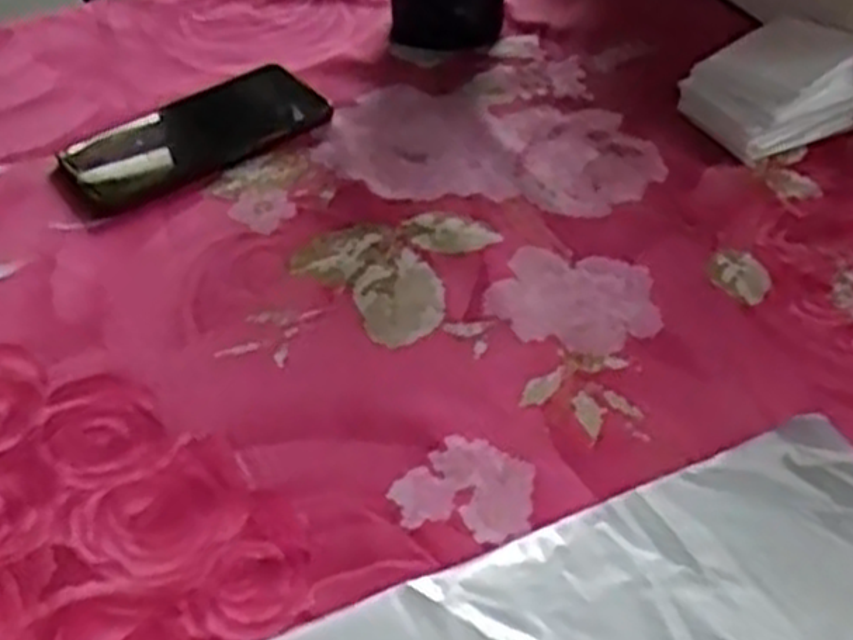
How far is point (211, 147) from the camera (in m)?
0.68
